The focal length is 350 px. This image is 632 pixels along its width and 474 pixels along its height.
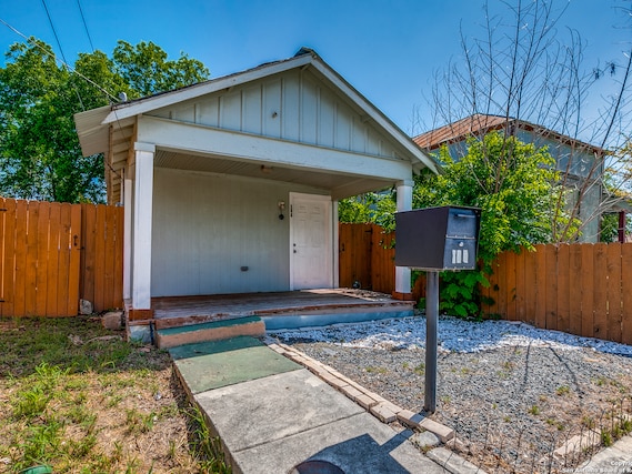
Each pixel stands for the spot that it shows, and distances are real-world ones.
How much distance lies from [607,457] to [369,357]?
77.1 inches

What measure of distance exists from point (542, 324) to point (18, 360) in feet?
21.2

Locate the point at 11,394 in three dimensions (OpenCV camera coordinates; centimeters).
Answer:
(-228, 118, 257)

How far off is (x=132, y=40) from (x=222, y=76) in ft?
51.9

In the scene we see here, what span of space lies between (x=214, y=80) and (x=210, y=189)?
8.85 feet

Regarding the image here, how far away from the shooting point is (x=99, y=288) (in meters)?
5.88

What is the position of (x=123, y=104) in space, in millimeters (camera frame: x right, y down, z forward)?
(-2147, -1474, 3871)

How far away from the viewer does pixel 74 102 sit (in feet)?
43.5

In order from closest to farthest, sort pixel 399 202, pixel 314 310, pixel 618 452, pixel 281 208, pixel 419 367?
pixel 618 452
pixel 419 367
pixel 314 310
pixel 399 202
pixel 281 208

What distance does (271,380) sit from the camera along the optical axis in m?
2.85

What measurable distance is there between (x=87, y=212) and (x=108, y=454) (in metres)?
5.02

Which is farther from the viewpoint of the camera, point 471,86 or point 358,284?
point 358,284

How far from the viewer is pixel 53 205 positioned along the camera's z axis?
18.1 feet

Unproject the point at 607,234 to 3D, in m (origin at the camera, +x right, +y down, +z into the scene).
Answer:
(10.94, -0.09, 13.83)

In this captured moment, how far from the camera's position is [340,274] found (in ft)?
28.5

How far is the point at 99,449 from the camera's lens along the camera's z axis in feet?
6.53

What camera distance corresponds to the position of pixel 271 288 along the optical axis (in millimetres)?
7262

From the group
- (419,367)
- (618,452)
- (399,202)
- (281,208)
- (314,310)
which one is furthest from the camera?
(281,208)

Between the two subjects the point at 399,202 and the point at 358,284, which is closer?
the point at 399,202

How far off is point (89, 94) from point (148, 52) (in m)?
4.61

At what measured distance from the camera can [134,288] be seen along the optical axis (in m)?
3.97

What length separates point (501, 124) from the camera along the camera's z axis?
276 inches

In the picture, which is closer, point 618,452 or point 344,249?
point 618,452
